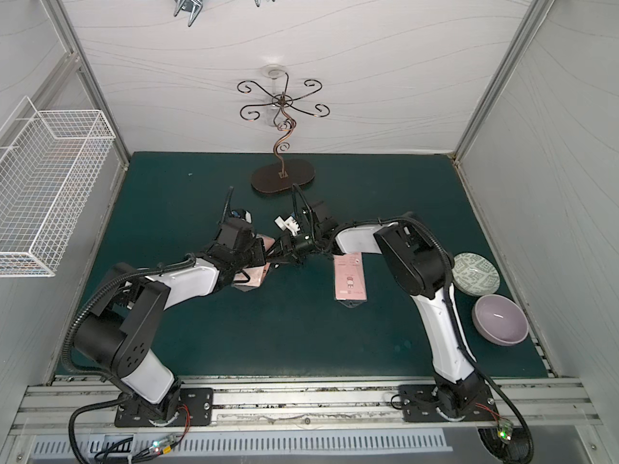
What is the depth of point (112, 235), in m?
1.034
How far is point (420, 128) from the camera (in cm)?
118.2
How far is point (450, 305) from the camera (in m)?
0.610
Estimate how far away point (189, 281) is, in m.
0.579
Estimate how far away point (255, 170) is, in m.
1.184
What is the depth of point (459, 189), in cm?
115.5
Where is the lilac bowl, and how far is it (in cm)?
(491, 317), 85.7 cm
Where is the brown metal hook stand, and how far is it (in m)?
(290, 175), 1.168 m
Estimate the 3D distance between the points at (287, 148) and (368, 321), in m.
0.536
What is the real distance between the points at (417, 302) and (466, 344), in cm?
13.5
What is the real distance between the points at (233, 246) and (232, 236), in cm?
2.1
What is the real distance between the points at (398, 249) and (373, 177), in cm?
59.5
